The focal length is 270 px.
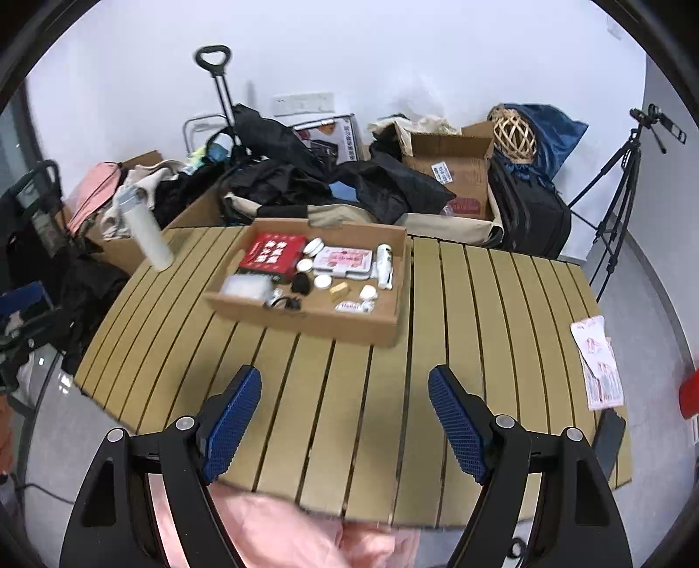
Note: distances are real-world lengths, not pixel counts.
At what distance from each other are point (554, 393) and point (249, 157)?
101.2cm

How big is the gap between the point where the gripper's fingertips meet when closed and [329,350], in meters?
0.274

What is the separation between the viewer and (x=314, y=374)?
0.375 m

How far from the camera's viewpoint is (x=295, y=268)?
49.8 cm

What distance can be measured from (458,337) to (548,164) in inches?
28.72

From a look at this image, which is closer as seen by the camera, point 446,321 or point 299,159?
point 446,321

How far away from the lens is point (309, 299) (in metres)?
0.461

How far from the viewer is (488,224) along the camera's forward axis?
0.556 meters

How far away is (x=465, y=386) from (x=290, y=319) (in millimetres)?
275

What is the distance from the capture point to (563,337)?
1.221ft

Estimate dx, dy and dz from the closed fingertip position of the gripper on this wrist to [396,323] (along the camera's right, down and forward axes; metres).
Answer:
(0.065, -0.002, 0.210)

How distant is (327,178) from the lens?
836 mm

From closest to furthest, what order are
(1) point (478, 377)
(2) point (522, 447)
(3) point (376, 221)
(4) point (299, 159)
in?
(2) point (522, 447)
(1) point (478, 377)
(3) point (376, 221)
(4) point (299, 159)

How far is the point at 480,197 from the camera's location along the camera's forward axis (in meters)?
0.621

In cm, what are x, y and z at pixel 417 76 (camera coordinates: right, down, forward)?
(25.0, -75.1, 66.1)

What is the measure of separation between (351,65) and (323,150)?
1.153 ft

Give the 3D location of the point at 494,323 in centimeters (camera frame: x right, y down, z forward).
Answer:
(25.7, 4.5, 41.0)

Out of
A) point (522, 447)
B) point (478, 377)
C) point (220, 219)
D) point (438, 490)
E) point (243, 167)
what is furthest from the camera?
point (220, 219)

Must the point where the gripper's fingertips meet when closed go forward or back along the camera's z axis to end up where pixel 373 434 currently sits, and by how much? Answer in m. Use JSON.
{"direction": "forward", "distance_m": 0.187}

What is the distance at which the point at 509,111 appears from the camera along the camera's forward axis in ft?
1.971

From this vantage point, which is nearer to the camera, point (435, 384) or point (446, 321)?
point (435, 384)

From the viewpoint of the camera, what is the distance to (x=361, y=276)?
47.7 centimetres

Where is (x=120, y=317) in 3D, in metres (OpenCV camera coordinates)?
(-0.523, 0.049, 0.466)

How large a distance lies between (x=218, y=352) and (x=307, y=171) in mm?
671

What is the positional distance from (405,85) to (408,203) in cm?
54.7

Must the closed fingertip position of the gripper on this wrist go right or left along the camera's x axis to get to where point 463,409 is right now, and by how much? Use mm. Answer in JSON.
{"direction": "right", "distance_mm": 40}

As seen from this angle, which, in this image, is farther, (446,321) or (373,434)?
(446,321)
